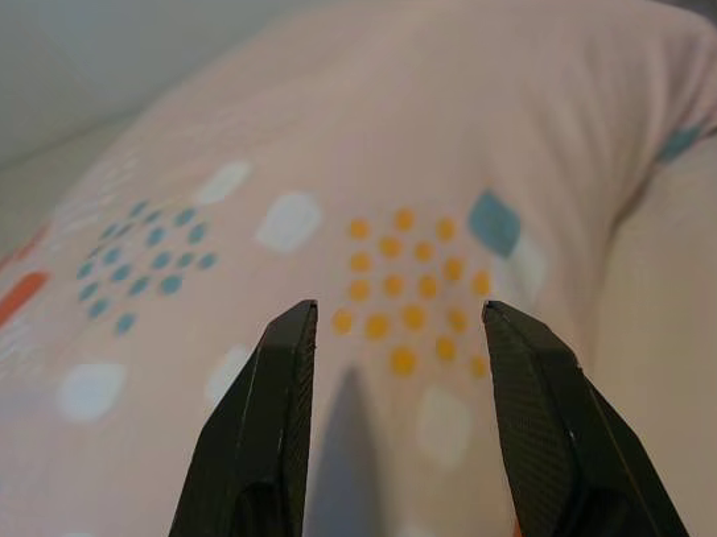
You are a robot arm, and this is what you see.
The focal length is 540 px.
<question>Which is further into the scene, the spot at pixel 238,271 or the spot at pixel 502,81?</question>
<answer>spot at pixel 502,81</answer>
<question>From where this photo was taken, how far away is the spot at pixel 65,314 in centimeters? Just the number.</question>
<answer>18.1</answer>
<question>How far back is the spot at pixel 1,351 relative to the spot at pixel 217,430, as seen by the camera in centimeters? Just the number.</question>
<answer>10.3</answer>
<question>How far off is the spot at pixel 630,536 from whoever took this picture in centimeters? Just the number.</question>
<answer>6.8</answer>
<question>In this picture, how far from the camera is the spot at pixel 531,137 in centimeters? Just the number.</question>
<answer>22.3</answer>
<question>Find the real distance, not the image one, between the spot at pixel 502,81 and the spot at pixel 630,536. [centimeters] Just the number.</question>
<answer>20.2</answer>
